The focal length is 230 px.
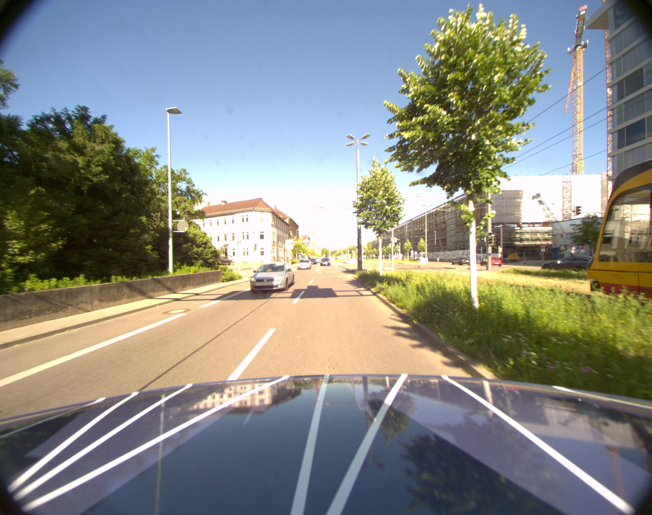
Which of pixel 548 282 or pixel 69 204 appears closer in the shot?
pixel 69 204

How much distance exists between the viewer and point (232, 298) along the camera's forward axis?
10.4m

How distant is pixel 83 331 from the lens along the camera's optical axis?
19.2 ft

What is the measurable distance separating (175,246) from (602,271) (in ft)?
56.7

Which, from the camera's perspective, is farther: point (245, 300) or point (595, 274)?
point (245, 300)

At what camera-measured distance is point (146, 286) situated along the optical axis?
9050 mm

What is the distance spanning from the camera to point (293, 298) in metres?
9.81

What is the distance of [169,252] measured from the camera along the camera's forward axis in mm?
13214

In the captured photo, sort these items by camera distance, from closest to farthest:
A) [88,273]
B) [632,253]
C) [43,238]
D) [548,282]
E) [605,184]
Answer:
[632,253]
[605,184]
[43,238]
[88,273]
[548,282]

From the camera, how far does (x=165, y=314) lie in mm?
7595

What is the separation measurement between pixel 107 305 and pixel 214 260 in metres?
8.23

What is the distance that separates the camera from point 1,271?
564 cm

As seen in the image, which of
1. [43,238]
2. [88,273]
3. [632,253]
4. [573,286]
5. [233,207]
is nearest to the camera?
[632,253]

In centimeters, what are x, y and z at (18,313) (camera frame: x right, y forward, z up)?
(-720, 535, -126)

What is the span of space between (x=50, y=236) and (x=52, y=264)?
142 cm

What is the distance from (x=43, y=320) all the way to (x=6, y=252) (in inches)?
77.4

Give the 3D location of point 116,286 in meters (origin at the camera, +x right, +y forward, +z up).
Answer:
(-7.34, 7.98, -0.91)

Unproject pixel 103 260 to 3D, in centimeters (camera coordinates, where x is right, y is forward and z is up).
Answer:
(-869, 890, -1)

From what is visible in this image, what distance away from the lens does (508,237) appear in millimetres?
59004

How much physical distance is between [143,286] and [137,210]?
3.83 m

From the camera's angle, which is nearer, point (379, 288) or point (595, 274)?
point (595, 274)

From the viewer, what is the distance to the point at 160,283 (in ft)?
32.3

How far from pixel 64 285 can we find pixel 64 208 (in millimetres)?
3072
